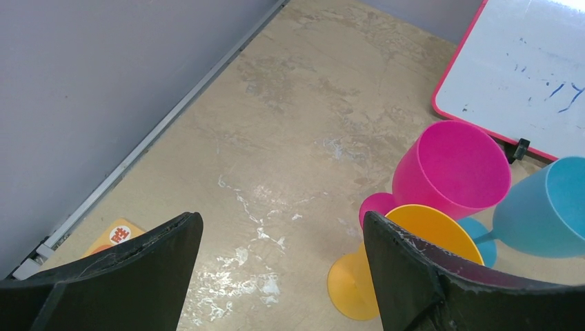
(1) Sideways adjustment for the small orange card in centimeters?
Solution: Left 19.2 cm
(2) In this picture, how far from the camera is the small orange card in centimeters?
Solution: Approx. 33.8 cm
